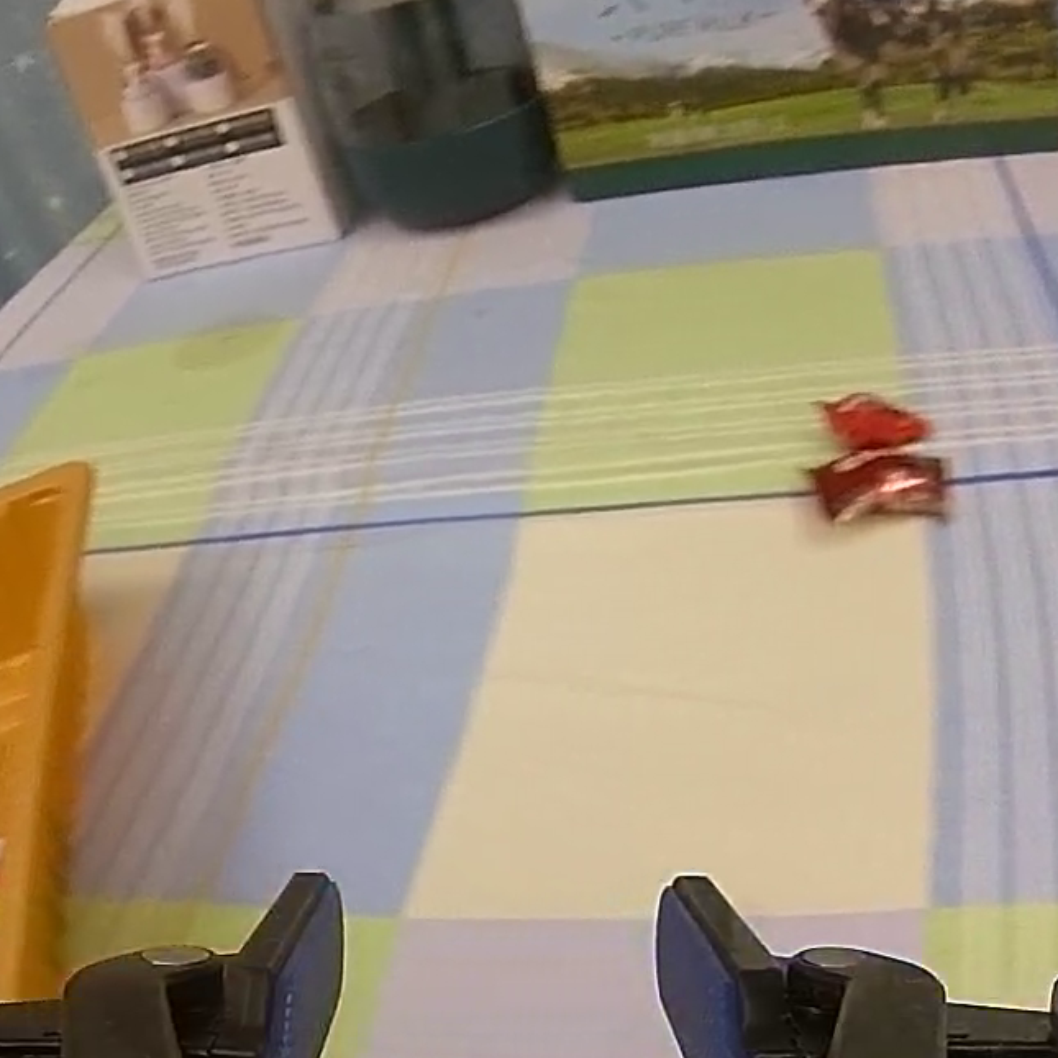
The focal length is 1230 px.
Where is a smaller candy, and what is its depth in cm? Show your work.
Location: (861, 486)
Opposite edges: (814, 490), (949, 482)
Span in pixels = sqrt((949 - 814)^2 + (490 - 482)^2) = 135 px
Real span ≈ 4.8 cm
Depth = focal length * real span / span in pixels = 1230 * 4.8 / 135 = 43.7 cm
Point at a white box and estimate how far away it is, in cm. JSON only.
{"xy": [177, 48], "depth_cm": 62.4}
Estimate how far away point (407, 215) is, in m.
0.667
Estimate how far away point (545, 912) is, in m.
0.336
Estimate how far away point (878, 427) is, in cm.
42.6
